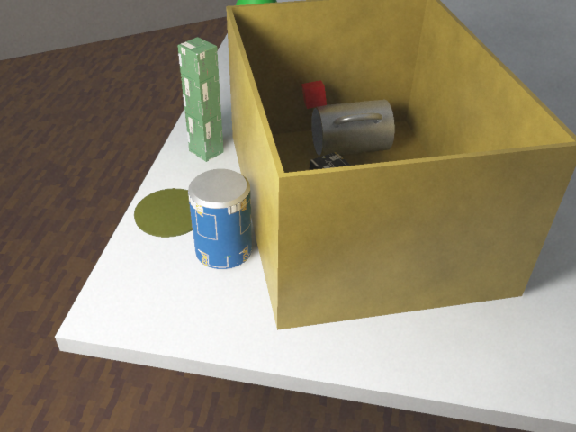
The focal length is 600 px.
- For this image, determine the depth of the cube at (314, 94). No need to be exact. Don't use digits.
- nine hundred millimetres
- For this image, determine the depth of the can at (220, 218). No need to be exact. Don't use digits.
- six hundred ninety-eight millimetres
- For this image, determine the depth of the box at (202, 97). No need to be exact. Don't use digits.
- eight hundred fifty-eight millimetres
- For this image, determine the depth of the coaster at (165, 213). No need to be exact. Don't use digits.
- eight hundred thirty-two millimetres
- For this image, determine the depth of the surface at (280, 147). No need to be exact. Don't use digits.
- nine hundred sixty-one millimetres
